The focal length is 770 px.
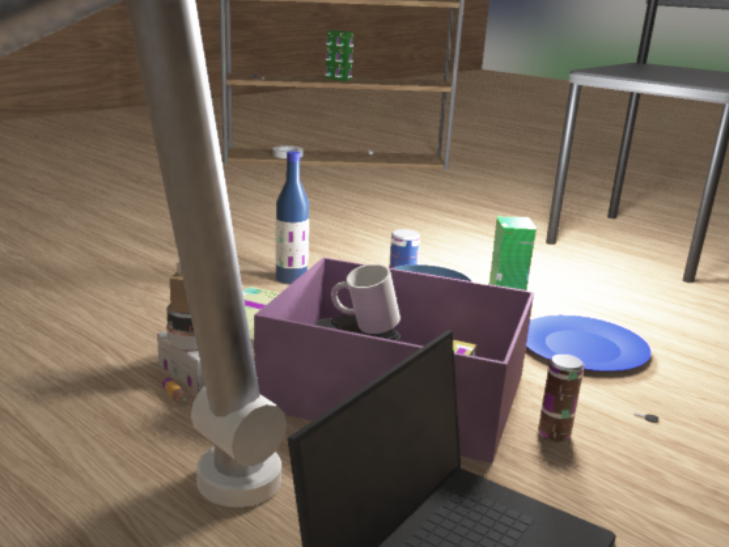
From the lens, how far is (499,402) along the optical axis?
1.129m

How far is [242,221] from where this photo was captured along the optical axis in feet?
7.326

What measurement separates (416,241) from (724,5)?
1.086 meters

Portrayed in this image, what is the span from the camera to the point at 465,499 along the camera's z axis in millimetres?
1061

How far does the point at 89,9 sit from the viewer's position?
28.29 inches

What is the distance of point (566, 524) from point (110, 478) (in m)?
0.634

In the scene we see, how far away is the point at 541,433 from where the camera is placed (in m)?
1.241

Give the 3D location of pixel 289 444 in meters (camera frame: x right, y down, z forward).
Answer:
(-0.079, 0.180, 0.805)

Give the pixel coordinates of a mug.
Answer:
(371, 300)

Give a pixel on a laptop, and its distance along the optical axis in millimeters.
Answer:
[433, 539], 976 millimeters

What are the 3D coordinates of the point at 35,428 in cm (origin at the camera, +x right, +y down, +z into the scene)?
(-51.6, 24.3, 118.2)

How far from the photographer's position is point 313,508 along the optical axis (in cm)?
83.8

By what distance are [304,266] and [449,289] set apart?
48.6 cm

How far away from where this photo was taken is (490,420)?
1.143 meters

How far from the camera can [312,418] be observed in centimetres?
124.7

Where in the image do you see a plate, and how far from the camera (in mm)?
[588, 342], 1581 mm

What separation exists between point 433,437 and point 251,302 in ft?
2.289
